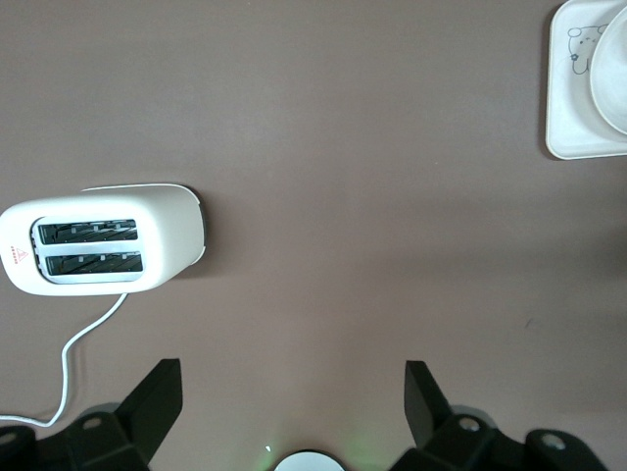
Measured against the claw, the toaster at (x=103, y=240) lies left.
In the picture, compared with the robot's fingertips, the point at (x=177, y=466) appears lower.
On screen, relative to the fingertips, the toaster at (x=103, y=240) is higher.
